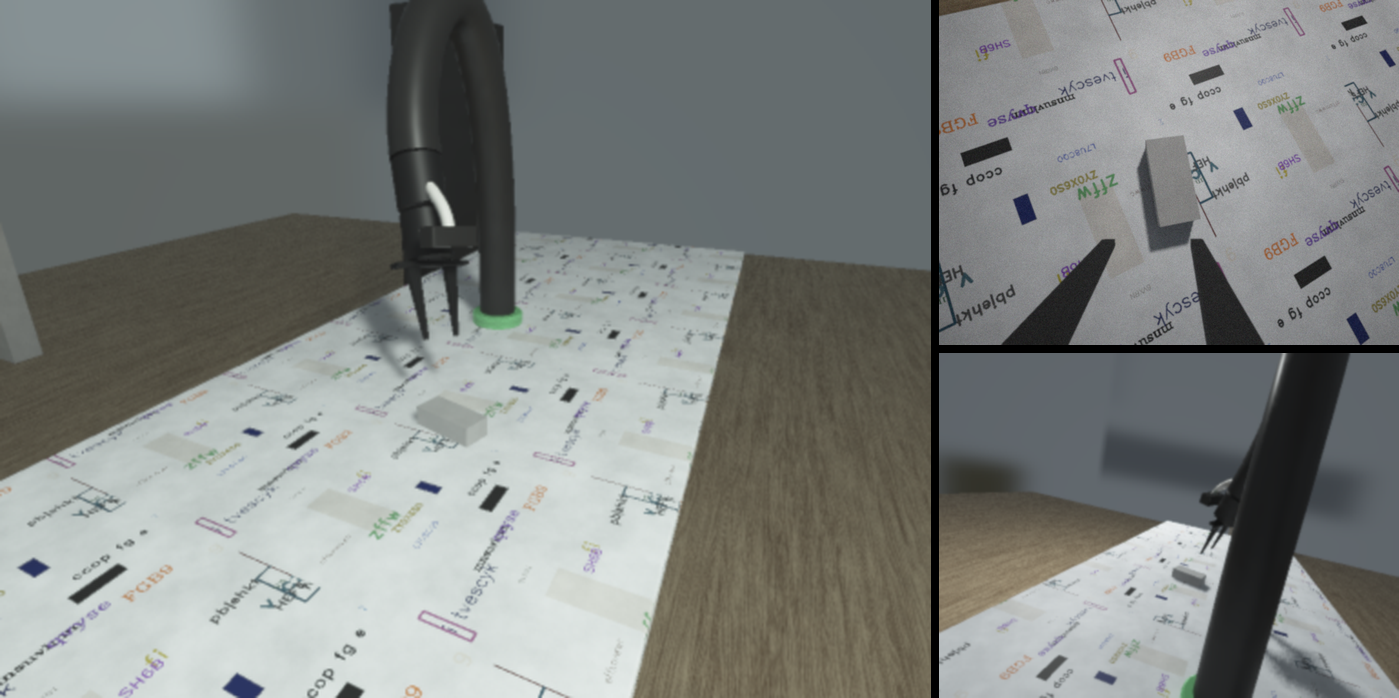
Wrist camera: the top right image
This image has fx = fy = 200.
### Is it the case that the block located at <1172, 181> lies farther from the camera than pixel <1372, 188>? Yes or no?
No

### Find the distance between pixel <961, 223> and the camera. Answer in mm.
Depth: 181 millimetres.

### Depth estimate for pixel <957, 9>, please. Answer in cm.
Maybe 101.5 centimetres.

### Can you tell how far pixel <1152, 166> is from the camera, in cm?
Its depth is about 18.8 centimetres.

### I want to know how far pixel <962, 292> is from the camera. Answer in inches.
Roughly 6.7 inches.

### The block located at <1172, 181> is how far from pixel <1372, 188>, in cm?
24.2 centimetres

